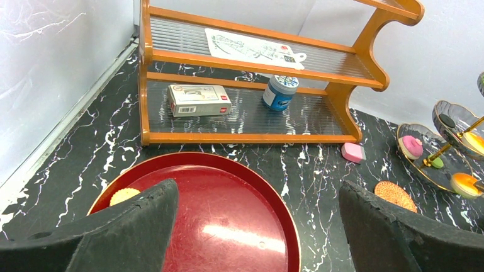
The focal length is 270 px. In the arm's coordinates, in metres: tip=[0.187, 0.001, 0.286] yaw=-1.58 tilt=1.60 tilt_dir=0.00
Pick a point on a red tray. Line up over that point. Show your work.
Red tray: at (232, 256)
Spot straight below the gripper: below the image
Gap right in the image ≈ 0.057 m
Gap up in the image ≈ 0.066 m
Image right, in the arm's axes = (cos(yaw), sin(yaw)) = (cos(-1.58), sin(-1.58)) = (-0.009, -1.000)
Image up, in the arm's axes = (-sin(yaw), cos(yaw)) = (1.000, -0.009)
Move = gap right × image right + gap up × image up = 0.057 × (-0.009, -1.000) + 0.066 × (1.000, -0.009) = (0.065, -0.058) m
New position = tip + move = (0.187, 0.001) + (0.065, -0.058) = (0.252, -0.057) m
Length of the move = √(0.065² + (-0.058)²) = 0.087 m
Lined up already (within 0.02 m)? 0.087 ≥ 0.02, so no
